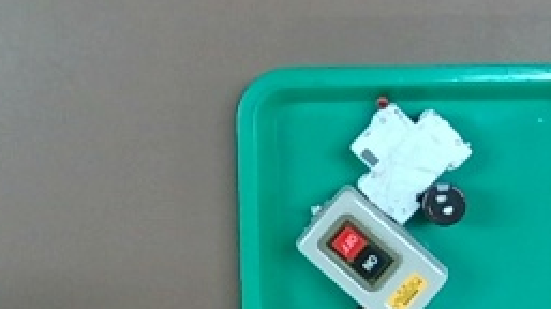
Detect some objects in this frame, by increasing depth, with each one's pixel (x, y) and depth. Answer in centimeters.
black round knob: [444, 204]; 58.0 cm
white plastic part: [404, 155]; 59.1 cm

